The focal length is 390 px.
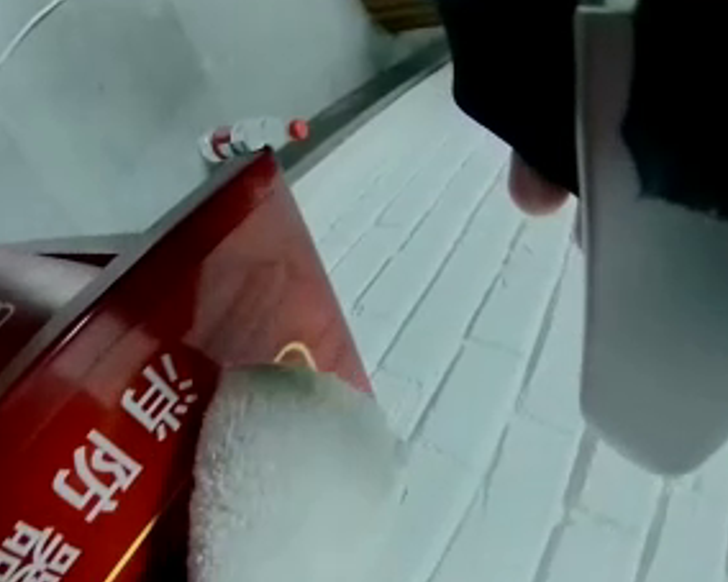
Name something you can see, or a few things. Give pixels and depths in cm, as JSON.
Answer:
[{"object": "white cloth", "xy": [270, 524], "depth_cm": 7.1}]

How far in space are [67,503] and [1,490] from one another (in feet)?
0.044

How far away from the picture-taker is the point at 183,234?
77 millimetres

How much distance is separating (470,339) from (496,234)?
18.3 cm

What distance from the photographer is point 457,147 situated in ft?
2.434

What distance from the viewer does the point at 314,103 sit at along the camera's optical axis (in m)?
1.001

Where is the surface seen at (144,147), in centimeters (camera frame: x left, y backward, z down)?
(36.5, -62.1, -27.2)

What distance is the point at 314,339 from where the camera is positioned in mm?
116

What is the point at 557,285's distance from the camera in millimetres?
410

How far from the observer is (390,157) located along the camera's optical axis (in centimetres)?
75.6

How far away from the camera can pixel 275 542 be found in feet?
0.227

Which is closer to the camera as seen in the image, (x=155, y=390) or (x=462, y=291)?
(x=155, y=390)

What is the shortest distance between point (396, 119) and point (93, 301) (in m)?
0.961

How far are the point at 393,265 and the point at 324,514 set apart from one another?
42.2 cm

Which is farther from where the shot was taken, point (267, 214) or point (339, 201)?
point (339, 201)

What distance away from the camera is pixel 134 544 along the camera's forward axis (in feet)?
0.199

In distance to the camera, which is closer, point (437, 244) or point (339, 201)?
point (437, 244)

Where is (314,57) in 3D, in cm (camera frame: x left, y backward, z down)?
(10.2, -97.2, -59.9)
